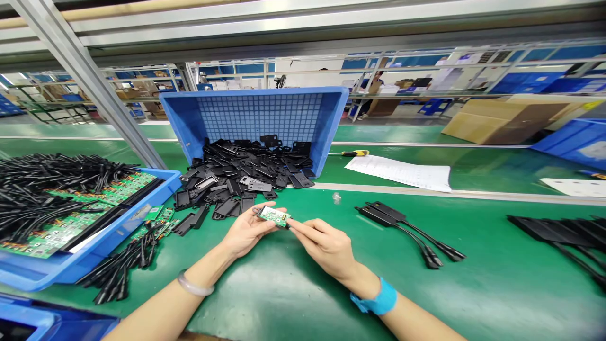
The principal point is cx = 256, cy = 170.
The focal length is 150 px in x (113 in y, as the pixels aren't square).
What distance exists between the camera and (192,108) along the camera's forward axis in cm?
52.3

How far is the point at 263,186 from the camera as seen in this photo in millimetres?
460

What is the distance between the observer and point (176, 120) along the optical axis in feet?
1.485

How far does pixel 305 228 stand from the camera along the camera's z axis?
248 millimetres

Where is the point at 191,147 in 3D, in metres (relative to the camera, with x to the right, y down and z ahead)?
(-0.235, -0.111, 0.540)

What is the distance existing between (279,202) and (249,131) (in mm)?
388

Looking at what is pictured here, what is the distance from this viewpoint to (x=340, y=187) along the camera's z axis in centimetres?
48.0

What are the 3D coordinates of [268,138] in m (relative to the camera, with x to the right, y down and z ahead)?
(0.052, -0.177, 0.617)

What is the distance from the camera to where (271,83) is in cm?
335.1

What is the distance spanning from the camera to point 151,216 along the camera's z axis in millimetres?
381

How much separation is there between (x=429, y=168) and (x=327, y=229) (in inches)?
26.34

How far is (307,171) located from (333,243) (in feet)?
1.187

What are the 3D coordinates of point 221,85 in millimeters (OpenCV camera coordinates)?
(-711, -2302, 3048)

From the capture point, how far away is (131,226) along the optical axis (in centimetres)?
36.2

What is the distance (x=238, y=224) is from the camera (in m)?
0.294

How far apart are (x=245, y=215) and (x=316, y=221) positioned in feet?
0.444

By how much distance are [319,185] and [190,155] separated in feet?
1.549
